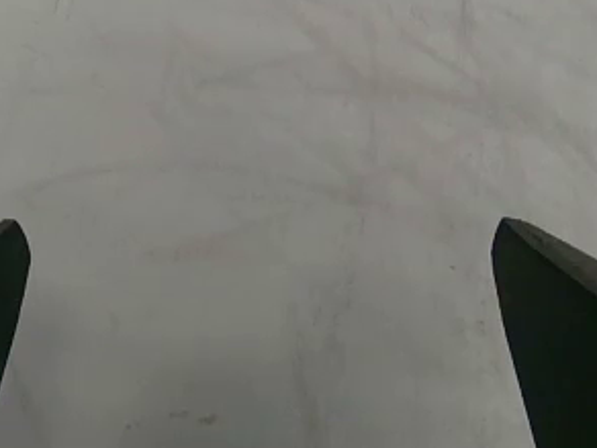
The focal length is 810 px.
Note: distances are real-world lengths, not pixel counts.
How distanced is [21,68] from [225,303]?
0.318 ft

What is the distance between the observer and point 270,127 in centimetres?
22.8

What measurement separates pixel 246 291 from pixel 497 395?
0.220 ft

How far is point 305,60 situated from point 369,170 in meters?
0.040

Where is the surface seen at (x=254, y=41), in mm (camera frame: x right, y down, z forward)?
(-13, -55, 238)

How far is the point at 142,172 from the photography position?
0.733 feet

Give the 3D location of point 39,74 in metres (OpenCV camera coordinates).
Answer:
(-0.078, -0.045, 0.235)

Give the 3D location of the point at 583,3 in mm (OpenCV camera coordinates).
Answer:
(87, -67, 242)

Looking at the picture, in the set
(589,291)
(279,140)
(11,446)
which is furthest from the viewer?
(279,140)

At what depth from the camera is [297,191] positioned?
0.724ft

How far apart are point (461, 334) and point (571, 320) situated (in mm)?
91

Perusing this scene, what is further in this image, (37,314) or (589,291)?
(37,314)

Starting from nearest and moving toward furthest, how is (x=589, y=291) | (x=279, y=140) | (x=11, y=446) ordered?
(x=589, y=291) → (x=11, y=446) → (x=279, y=140)

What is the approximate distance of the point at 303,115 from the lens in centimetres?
22.9

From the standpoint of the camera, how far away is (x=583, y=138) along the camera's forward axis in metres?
0.225

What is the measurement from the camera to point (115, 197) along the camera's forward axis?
0.221 metres

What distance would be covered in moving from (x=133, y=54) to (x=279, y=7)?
4.7 cm

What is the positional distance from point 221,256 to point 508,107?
91 millimetres

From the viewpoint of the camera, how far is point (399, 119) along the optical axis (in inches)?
8.97

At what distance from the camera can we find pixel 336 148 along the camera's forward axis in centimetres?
22.5

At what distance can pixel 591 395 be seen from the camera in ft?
0.362

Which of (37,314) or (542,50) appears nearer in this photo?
(37,314)

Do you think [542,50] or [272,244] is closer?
[272,244]
